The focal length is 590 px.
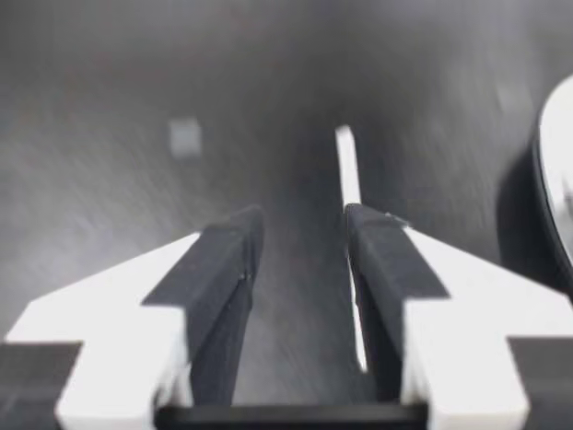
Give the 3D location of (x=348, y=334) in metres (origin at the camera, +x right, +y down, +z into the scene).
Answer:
(0.033, 0.064, 0.312)

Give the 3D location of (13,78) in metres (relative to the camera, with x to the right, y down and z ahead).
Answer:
(-0.197, -0.099, 0.424)

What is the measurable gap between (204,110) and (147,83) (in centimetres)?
5.0

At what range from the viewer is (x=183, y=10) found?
430 millimetres

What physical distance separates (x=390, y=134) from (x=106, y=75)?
8.00 inches

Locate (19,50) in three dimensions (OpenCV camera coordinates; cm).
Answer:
(-19.7, -12.2, 43.5)

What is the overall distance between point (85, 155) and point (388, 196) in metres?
0.199

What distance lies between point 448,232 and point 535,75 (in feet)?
0.401

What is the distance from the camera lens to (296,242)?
0.340m

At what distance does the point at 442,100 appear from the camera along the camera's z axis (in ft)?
1.214

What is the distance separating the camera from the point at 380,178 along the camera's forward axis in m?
0.353

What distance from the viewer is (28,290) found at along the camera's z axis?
1.154 feet

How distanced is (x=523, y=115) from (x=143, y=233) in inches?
9.55

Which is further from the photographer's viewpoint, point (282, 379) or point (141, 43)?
point (141, 43)

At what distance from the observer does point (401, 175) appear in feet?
1.155

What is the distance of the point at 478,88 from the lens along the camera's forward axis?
1.213 ft

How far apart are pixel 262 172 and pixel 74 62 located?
172mm

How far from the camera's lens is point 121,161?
1.254 ft

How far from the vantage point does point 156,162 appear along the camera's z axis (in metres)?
0.378
